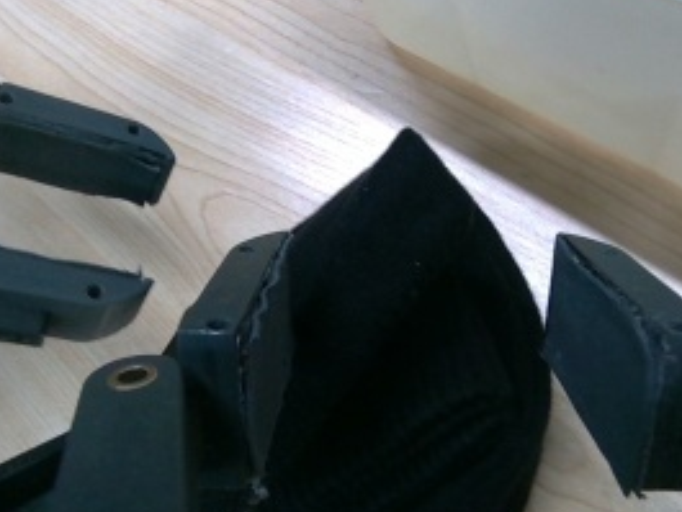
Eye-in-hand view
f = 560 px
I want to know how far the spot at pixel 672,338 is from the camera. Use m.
0.064 meters.
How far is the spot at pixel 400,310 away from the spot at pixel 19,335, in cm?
8.4 centimeters.
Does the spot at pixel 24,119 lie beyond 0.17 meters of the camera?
No.
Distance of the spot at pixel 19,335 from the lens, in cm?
12.3 centimeters.
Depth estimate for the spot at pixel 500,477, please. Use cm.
11.7 centimeters.
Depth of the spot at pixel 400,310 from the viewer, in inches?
5.4 inches.
